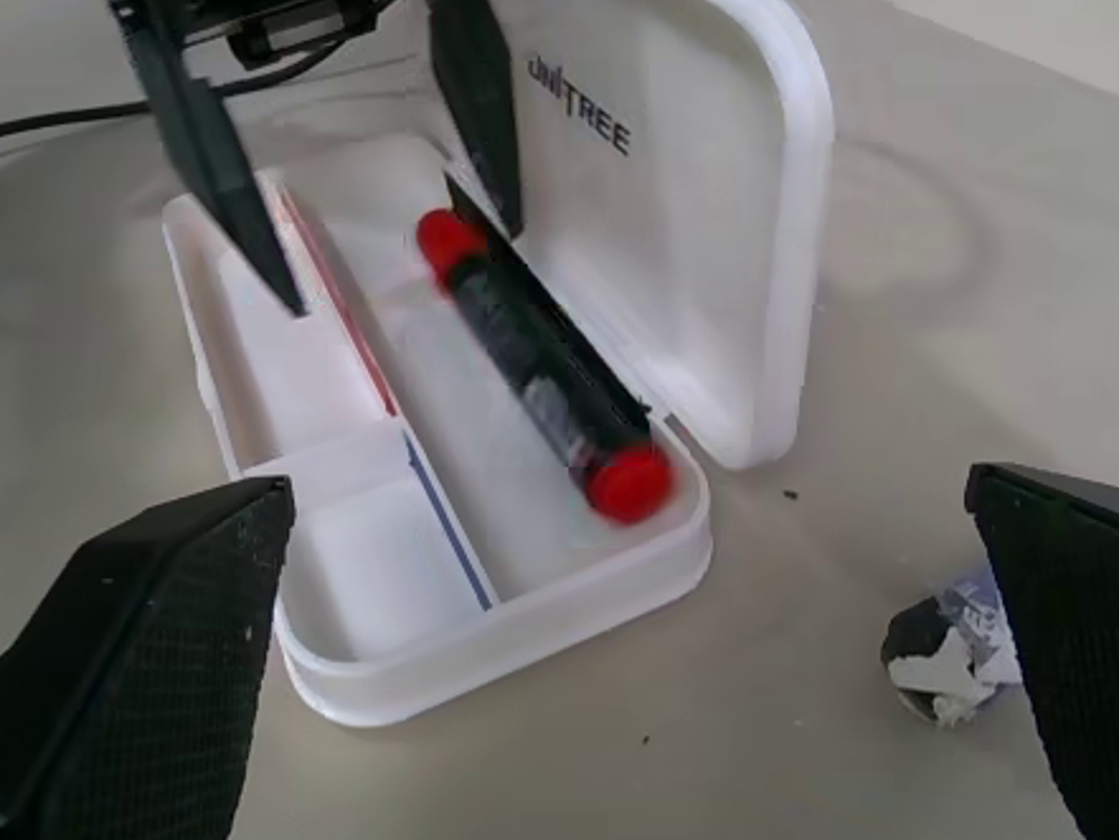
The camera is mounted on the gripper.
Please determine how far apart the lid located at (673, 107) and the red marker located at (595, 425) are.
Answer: 6.5 cm or so.
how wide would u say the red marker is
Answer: Around 1.9 cm, I'd say.
